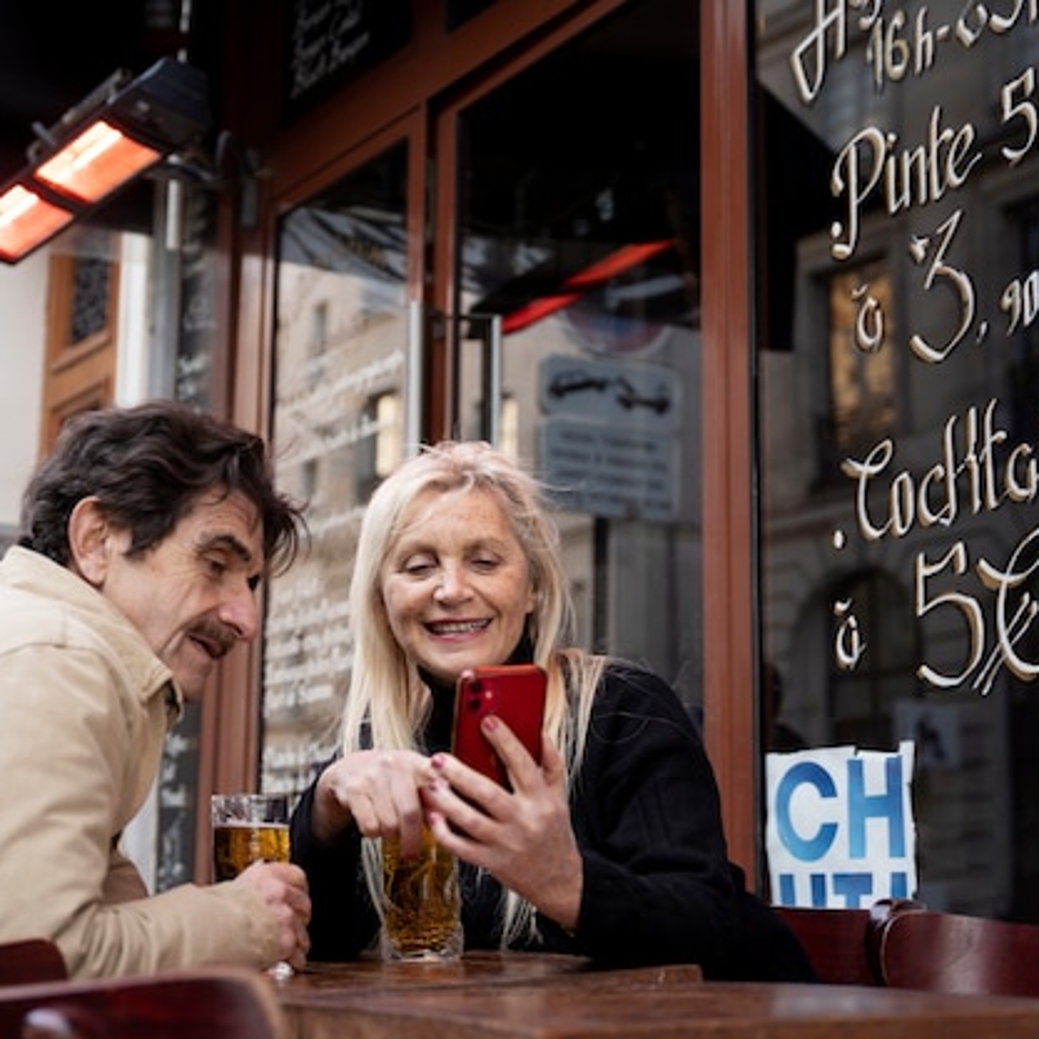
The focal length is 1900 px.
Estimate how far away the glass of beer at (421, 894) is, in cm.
217.0
